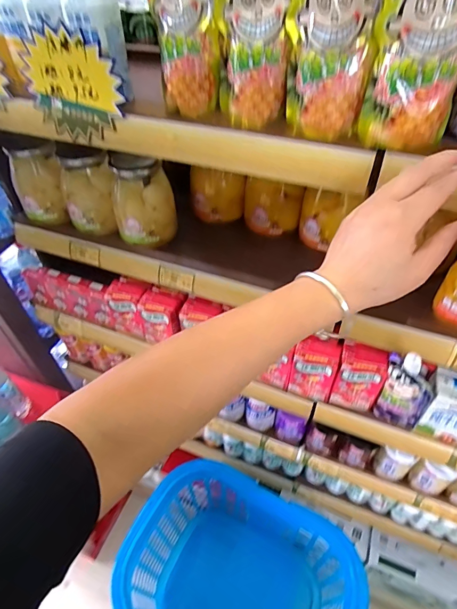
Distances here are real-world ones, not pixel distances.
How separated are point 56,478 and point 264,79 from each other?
39.4cm

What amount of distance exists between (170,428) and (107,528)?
127.5 cm

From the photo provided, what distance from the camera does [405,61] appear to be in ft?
1.038

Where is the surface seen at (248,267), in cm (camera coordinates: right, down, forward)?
(3.9, -7.2, 73.4)

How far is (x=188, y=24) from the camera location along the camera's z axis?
1.228 feet

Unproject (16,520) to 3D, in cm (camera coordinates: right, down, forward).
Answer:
(-12.8, 13.0, 22.7)

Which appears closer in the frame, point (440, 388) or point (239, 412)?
point (440, 388)

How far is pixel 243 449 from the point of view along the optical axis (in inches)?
35.93

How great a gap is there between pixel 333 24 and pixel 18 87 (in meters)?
0.387

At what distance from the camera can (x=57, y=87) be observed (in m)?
0.450

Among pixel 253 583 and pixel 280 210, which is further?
pixel 253 583

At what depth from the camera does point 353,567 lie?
66.4 centimetres

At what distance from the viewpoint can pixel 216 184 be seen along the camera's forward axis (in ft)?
2.060

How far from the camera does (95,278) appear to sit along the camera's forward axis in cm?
92.4

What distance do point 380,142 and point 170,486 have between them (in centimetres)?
71.2

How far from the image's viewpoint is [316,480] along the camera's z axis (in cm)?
89.7

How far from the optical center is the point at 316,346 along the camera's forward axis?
568 mm

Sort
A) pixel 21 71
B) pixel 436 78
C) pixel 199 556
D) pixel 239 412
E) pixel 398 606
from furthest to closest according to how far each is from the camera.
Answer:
pixel 398 606
pixel 199 556
pixel 239 412
pixel 21 71
pixel 436 78

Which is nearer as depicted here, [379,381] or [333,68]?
[333,68]

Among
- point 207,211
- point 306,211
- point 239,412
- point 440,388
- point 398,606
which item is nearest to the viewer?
point 440,388

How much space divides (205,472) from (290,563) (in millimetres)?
300

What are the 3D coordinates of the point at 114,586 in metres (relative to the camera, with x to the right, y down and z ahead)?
(-0.201, 0.496, 0.661)

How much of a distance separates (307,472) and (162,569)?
1.283 ft
